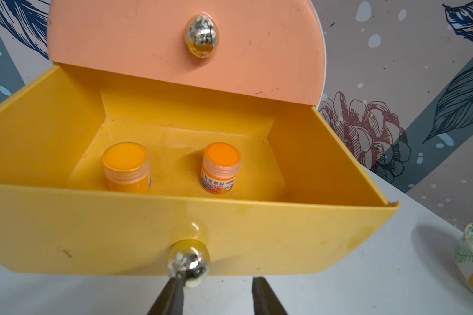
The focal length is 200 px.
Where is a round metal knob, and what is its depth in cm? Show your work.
Location: (188, 258)
Endpoints: (167, 263), (209, 263)
Size in pixels = 209 − 167 = 42 px
Physical size ≈ 2.1 cm
Distance from the camera = focal length × physical size / size in pixels = 200 × 2.1 / 42 = 10.0 cm
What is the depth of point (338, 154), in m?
0.14
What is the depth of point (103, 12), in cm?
12.8
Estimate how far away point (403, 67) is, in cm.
40.2
